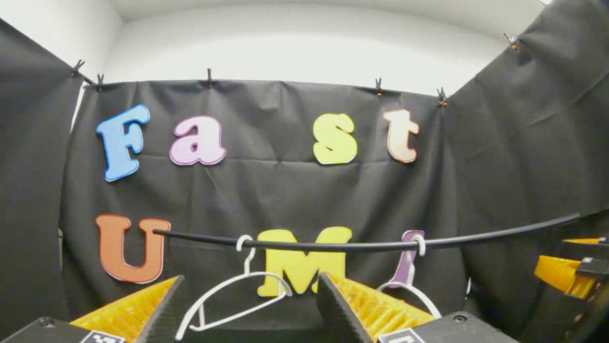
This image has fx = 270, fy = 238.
* **camera depth of the surface at 301,264:** 60 centimeters
* **distance camera to the surface at 145,213:** 59 centimeters
* **the surface at 347,52 camera depth:** 90 centimeters
* **the surface at 256,221 distance from the surface at 223,312:** 29 centimeters
